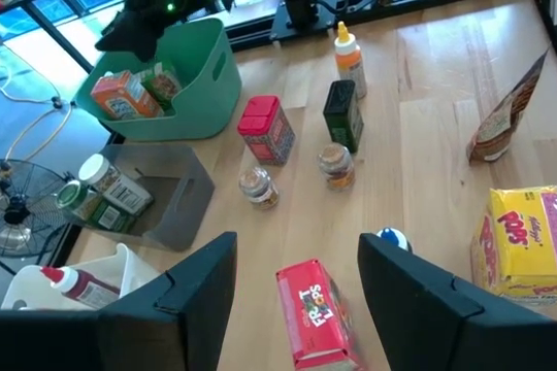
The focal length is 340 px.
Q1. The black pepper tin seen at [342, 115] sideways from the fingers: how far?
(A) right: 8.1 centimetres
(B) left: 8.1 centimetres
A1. (A) right: 8.1 centimetres

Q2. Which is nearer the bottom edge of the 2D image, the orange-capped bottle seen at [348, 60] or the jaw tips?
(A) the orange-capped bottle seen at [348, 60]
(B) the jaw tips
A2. (B) the jaw tips

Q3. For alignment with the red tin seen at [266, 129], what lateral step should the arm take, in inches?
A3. Left: 0.4 inches.

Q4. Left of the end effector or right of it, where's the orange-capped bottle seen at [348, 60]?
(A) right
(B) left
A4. (A) right

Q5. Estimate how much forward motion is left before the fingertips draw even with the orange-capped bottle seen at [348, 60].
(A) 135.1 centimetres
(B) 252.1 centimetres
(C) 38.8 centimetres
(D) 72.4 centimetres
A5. (C) 38.8 centimetres

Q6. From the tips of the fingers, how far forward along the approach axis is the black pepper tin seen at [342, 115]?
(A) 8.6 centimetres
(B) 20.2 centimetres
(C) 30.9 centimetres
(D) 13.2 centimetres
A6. (C) 30.9 centimetres

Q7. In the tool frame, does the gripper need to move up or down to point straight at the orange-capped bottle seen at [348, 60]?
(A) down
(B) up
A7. (B) up

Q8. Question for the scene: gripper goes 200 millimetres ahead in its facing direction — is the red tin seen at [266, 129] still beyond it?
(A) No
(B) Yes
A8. (B) Yes

